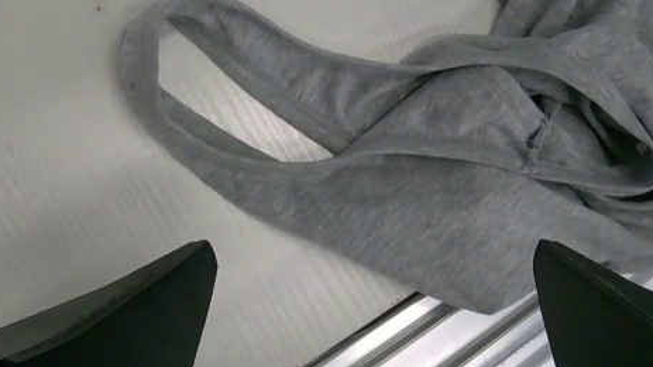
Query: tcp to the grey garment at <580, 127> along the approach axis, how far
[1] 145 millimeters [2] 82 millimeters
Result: [1] 145 millimeters
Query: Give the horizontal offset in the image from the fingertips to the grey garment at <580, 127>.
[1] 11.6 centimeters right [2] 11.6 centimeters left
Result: [1] 11.6 centimeters right
